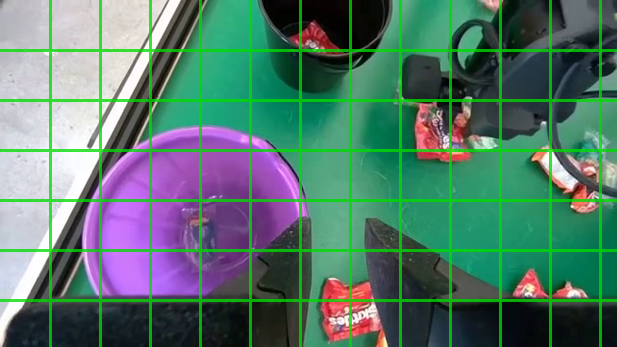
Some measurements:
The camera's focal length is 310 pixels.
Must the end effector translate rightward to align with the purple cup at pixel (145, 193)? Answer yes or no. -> no
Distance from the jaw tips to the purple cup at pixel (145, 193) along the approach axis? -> about 16.1 centimetres
